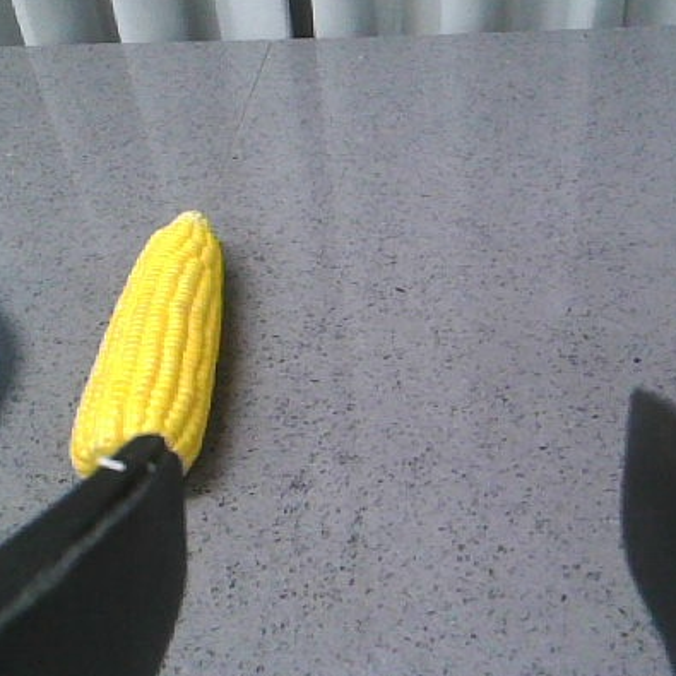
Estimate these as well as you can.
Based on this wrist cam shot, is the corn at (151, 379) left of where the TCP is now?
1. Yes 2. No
1.
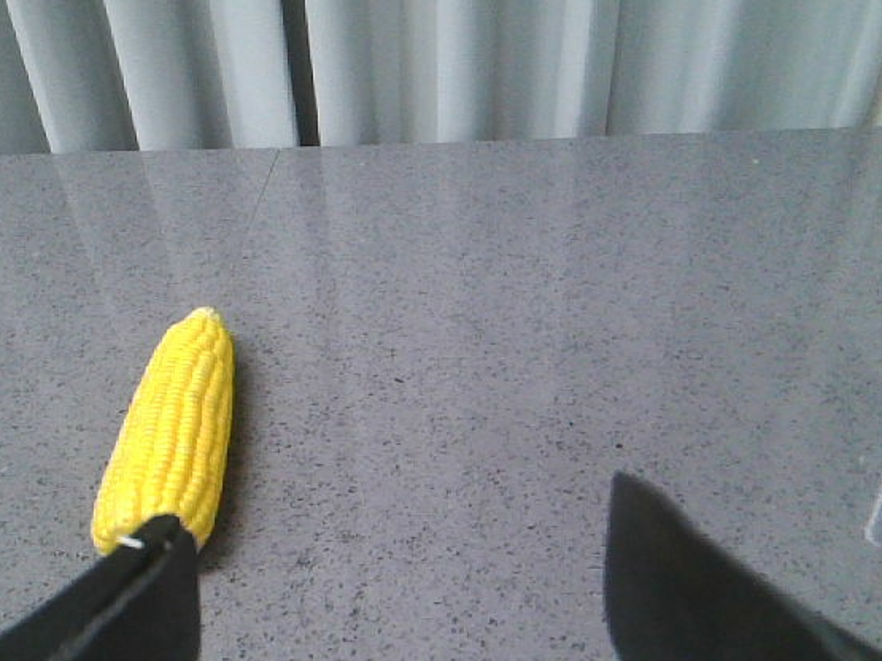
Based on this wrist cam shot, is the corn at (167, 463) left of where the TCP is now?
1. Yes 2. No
1.
